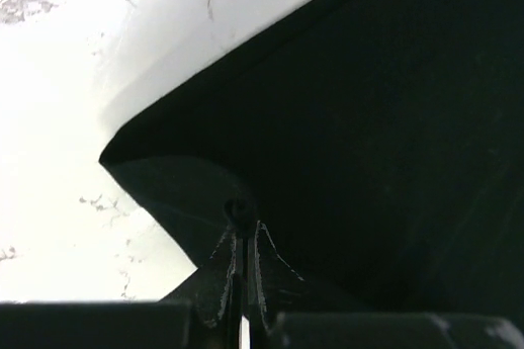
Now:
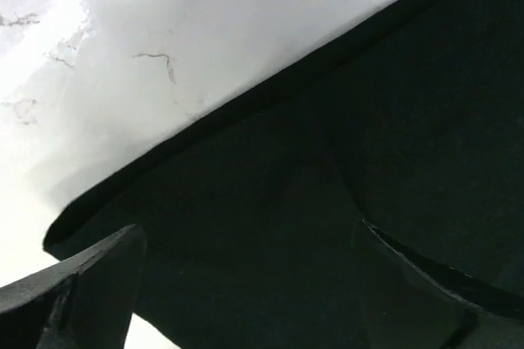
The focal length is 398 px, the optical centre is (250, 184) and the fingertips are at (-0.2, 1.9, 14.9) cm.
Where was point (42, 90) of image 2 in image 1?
[110, 24]
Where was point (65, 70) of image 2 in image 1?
[129, 8]
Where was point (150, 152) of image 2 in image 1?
[190, 79]
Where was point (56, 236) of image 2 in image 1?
[108, 152]
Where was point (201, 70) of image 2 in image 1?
[233, 10]
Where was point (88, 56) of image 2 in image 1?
out of view
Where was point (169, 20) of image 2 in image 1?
out of view
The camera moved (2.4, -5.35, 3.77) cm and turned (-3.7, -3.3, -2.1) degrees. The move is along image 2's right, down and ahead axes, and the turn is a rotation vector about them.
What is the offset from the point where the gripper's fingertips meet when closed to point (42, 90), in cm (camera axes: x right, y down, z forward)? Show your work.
In image 1: (110, 24)
Lens distortion: small
With the camera's turn undone = (110, 24) rotated by (3.7, 3.3, 2.1) degrees = (138, -8)
Parallax in y = -8 - 90 = -98 px
Pixels from centre = -8 - 184 = -192 px
Depth = (focal length * move down - pixels from centre * move ahead) / parallax = (398 * (-5.35) - (-192) * 3.77) / (-98) = (-2129.3 - (-723.84)) / (-98) = -1405.46 / (-98) = 14.3 cm
Right of the camera = (x - centre x) * depth / focal length = (42 - 250) * 14.3 / 398 = -7.5 cm
Down from the camera = (y - centre y) * depth / focal length = (90 - 184) * 14.3 / 398 = -3.4 cm
Offset = (right, down, depth) - fingertips = (-7.5, -3.4, 14.3) - (-0.2, 1.9, 14.9) = (-7.3, -5.3, -0.6) cm
Would closing now pinch that exact spot? no
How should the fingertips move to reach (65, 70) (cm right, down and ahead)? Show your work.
In image 1: (129, 8)
Lens distortion: small
With the camera's turn undone = (129, 8) rotated by (3.7, 3.3, 2.1) degrees = (157, -25)
Parallax in y = -25 - 70 = -95 px
Pixels from centre = -25 - 184 = -209 px
Depth = (focal length * move down - pixels from centre * move ahead) / parallax = (398 * (-5.35) - (-209) * 3.77) / (-95) = (-2129.3 - (-787.93)) / (-95) = -1341.37 / (-95) = 14.1 cm
Right of the camera = (x - centre x) * depth / focal length = (65 - 250) * 14.1 / 398 = -6.6 cm
Down from the camera = (y - centre y) * depth / focal length = (70 - 184) * 14.1 / 398 = -4.0 cm
Offset = (right, down, depth) - fingertips = (-6.6, -4.0, 14.1) - (-0.2, 1.9, 14.9) = (-6.4, -5.9, -0.8) cm
Would closing now pinch that exact spot? no
